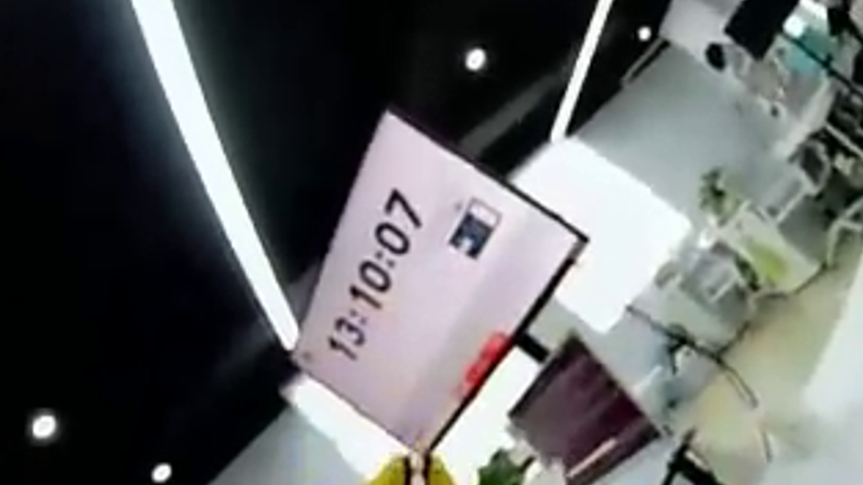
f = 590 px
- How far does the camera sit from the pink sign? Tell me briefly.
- 886mm.
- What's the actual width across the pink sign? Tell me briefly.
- Maybe 334mm.
